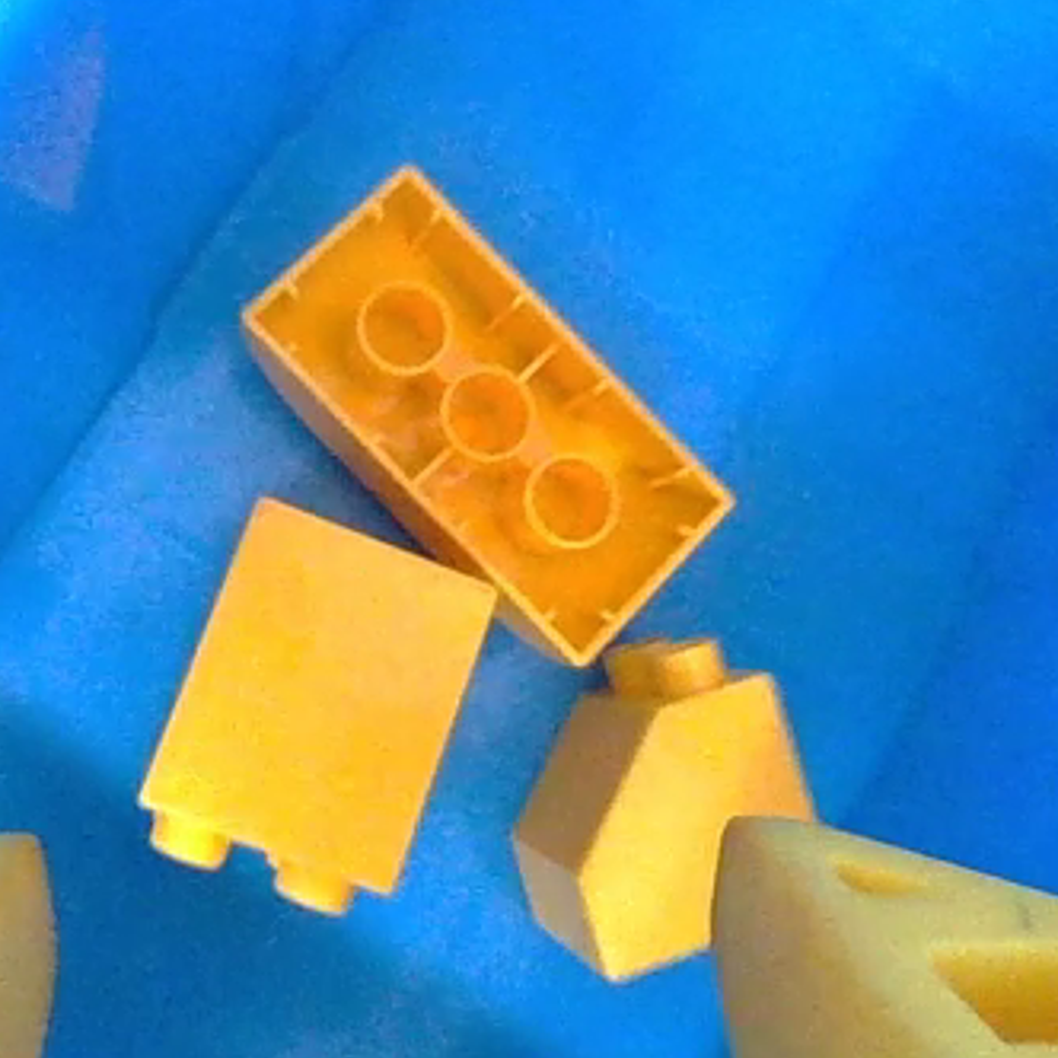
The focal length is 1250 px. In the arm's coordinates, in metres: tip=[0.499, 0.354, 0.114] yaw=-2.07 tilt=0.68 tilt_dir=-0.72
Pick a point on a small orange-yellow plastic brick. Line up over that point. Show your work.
Small orange-yellow plastic brick: at (313, 715)
Spot straight below the gripper: (308, 819)
Offset right in the image ≈ 0.000 m
Offset up in the image ≈ 0.012 m
Image right, in the arm's axes = (cos(yaw), sin(yaw)) = (cos(-2.07), sin(-2.07)) = (-0.479, -0.878)
Image up, in the arm's axes = (-sin(yaw), cos(yaw)) = (0.878, -0.479)
Move = offset right · image right + offset up · image up = 0.000 · (-0.479, -0.878) + 0.012 · (0.878, -0.479) = (0.011, -0.006) m
Goal = tip + move = (0.499, 0.354) + (0.011, -0.006) = (0.510, 0.348) m
Distance to move = √(0.011² + (-0.006)²) = 0.013 m
Already lined up (within 0.02 m)? 0.013 < 0.02, so yes
